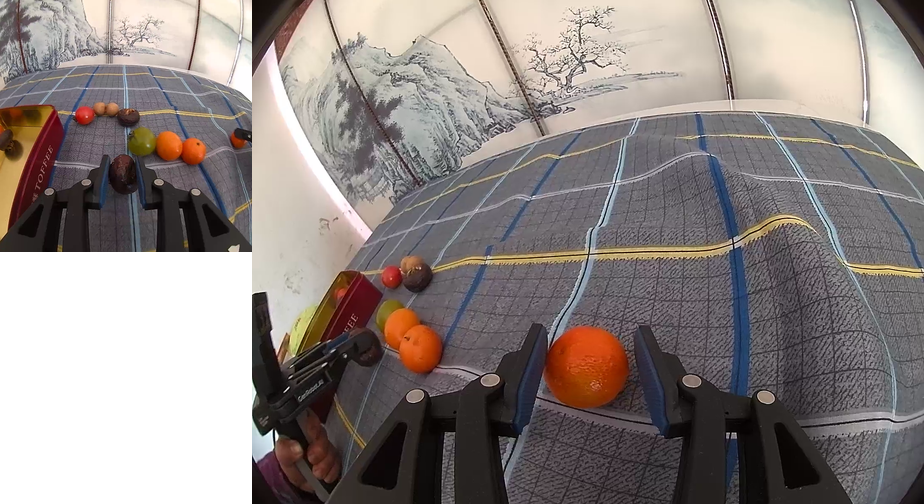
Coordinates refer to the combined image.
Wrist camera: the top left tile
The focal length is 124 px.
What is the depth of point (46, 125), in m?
0.132
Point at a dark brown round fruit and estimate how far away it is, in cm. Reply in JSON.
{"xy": [123, 174], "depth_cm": 9.6}
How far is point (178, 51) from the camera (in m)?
0.575
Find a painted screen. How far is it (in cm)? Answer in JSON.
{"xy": [63, 30], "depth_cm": 42.4}
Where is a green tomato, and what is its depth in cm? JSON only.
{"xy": [142, 141], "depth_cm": 14.9}
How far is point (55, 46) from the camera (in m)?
0.472
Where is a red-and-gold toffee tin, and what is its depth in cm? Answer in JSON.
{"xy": [43, 147], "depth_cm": 12.2}
